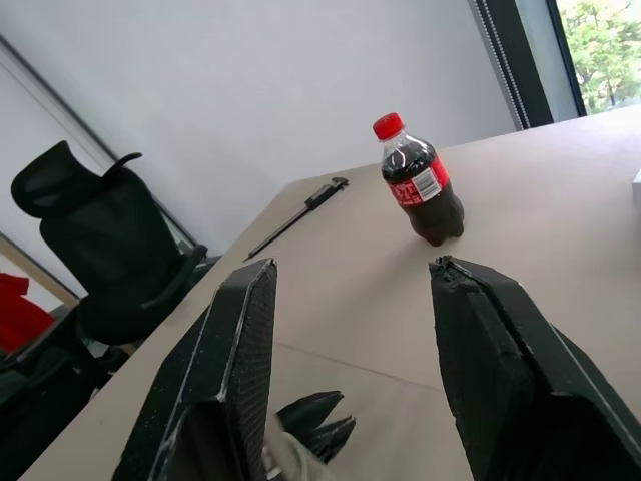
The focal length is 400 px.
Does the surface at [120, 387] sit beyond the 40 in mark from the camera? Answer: no
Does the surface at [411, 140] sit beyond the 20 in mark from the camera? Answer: no
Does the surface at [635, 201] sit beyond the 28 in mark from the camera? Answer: no
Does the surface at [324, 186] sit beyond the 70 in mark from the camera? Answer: no
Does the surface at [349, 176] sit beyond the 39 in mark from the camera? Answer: no
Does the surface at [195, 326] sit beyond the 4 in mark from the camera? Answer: no
